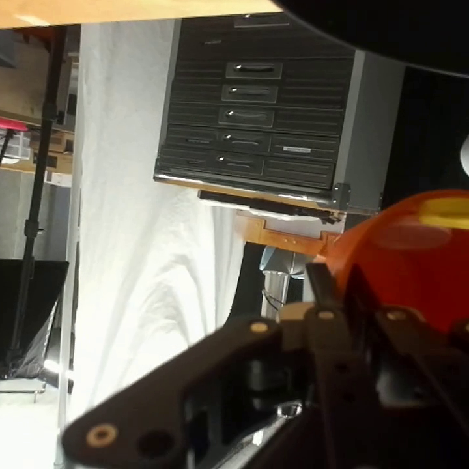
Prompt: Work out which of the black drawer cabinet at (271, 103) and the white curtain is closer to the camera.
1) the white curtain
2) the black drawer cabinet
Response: 2

